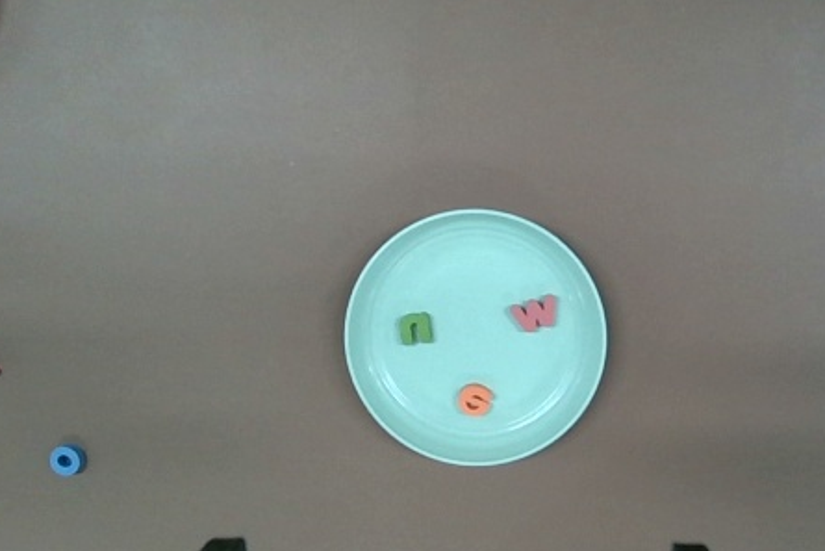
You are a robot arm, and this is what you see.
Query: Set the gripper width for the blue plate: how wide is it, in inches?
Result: 7.8 inches
